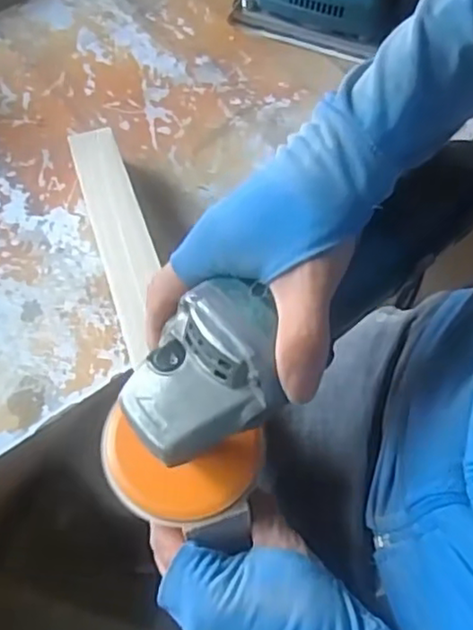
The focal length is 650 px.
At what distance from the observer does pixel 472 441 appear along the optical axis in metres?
0.291

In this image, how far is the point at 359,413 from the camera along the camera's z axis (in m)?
0.441

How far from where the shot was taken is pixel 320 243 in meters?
0.312

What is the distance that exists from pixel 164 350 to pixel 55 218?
271 mm

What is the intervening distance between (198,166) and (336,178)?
0.299 metres

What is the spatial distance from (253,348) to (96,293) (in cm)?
24.5

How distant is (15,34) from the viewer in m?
0.668

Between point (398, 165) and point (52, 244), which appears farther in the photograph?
point (52, 244)

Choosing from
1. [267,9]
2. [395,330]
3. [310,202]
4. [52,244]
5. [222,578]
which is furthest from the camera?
[267,9]

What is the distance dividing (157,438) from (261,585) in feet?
0.332

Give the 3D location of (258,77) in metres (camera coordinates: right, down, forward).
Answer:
(0.023, -0.244, 0.647)

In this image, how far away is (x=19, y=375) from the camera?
0.492 meters

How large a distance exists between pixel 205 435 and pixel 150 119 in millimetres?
390

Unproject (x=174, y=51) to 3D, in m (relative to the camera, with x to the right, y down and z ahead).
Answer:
(-0.065, -0.279, 0.661)

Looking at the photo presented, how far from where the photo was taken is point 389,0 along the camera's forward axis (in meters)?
0.643

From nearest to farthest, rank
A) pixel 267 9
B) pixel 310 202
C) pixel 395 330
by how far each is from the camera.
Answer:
pixel 310 202, pixel 395 330, pixel 267 9

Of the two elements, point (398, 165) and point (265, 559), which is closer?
point (398, 165)

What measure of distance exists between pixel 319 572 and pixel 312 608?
20mm

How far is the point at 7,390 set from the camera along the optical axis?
486 mm

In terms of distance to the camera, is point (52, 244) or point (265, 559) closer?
point (265, 559)

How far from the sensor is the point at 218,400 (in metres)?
0.328

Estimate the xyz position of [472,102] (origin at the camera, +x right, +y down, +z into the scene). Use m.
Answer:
(0.122, -0.111, 0.335)

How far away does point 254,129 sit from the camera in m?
0.615
